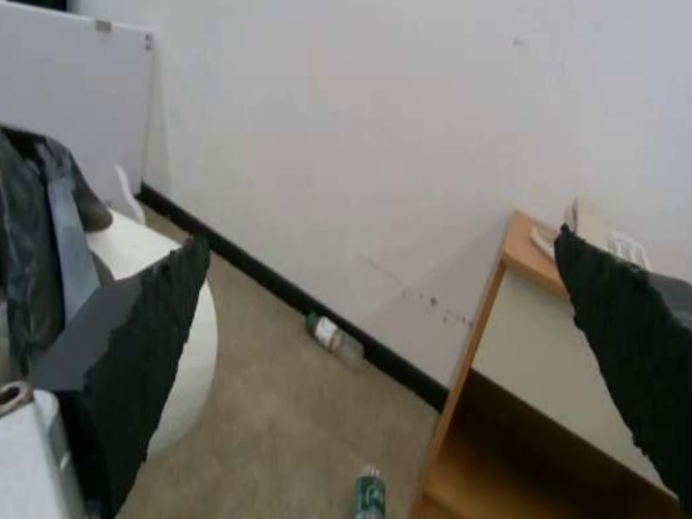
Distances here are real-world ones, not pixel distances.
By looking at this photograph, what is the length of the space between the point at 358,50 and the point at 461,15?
0.25 metres

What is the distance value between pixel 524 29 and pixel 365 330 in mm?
661

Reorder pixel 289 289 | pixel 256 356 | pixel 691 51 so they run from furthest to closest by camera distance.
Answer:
1. pixel 289 289
2. pixel 256 356
3. pixel 691 51

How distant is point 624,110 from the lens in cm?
82.6

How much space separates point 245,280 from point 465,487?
738 mm

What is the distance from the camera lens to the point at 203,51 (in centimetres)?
121.4

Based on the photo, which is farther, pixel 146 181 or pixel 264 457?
pixel 146 181

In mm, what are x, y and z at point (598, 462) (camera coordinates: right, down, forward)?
(527, 318, 886)

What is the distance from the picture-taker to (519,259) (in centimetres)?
65.2

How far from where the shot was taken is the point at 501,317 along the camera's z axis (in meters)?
0.69

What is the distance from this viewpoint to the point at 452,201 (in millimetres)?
1004

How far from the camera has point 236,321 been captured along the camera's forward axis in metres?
1.11

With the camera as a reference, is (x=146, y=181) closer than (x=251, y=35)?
No

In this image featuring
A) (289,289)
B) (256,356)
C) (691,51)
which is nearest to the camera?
(691,51)

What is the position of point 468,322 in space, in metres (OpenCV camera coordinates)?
(0.301, 0.115, 1.042)

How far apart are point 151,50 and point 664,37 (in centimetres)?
128.1

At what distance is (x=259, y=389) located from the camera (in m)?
0.96

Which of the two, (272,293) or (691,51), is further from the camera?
(272,293)

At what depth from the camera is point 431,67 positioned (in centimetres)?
96.4

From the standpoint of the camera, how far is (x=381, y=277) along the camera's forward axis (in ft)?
3.66

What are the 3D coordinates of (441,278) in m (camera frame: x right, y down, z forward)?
(0.236, 0.035, 1.050)

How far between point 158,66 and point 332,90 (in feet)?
1.93

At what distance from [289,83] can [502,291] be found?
0.71 m
